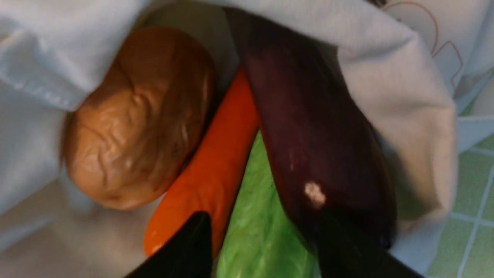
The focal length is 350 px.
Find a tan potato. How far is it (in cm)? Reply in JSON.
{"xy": [134, 131], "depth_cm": 16.1}
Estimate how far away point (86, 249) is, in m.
0.194
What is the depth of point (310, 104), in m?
0.124
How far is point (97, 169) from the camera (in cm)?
16.3
